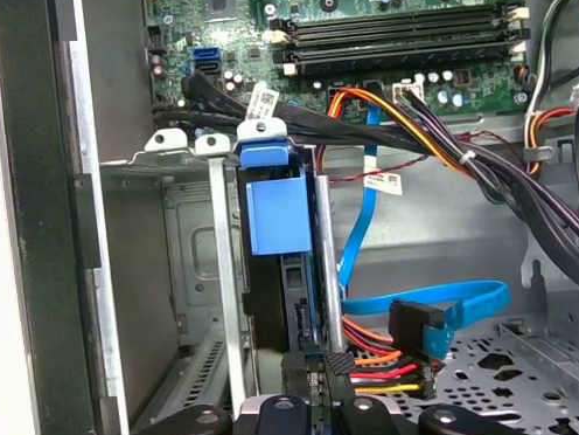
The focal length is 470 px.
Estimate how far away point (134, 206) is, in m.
0.257
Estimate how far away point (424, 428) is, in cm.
10.4
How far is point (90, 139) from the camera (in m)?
0.155
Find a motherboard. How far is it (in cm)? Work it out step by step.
Pixel: (313, 2)
Edges: (145, 12), (524, 12)
Apparent size = 524 − 145 = 379 px
Actual size ≈ 23.9 cm
Distance from the camera = focal length × actual size ÷ apparent size = 470 × 23.9 ÷ 379 = 29.6 cm
